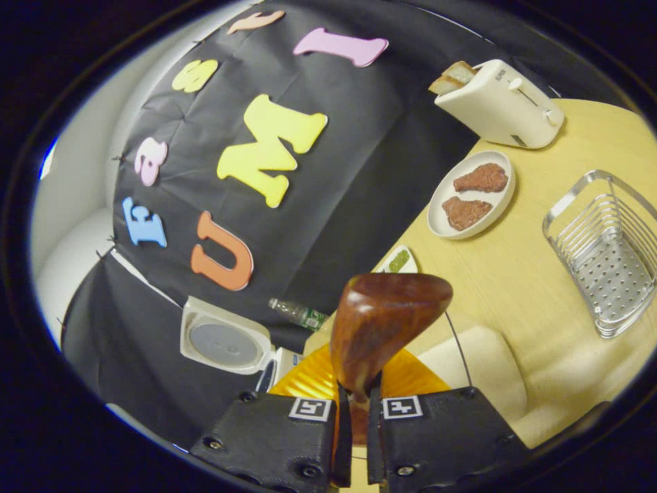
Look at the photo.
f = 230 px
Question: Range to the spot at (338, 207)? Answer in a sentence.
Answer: The spot at (338, 207) is at a depth of 63.3 cm.

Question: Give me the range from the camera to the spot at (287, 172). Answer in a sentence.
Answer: The estimated depth of the spot at (287, 172) from the camera is 63.6 cm.

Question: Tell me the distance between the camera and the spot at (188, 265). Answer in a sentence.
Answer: In this image, the depth of the spot at (188, 265) is roughly 79.9 cm.

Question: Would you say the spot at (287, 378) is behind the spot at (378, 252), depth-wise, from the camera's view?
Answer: no

